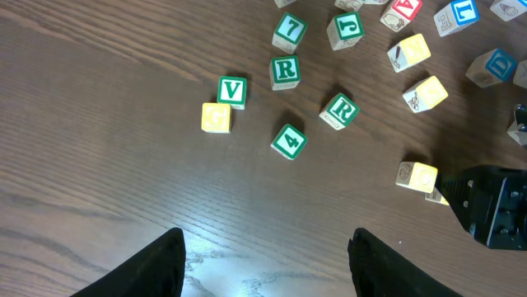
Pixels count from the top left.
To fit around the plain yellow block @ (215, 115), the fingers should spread 3 cm.
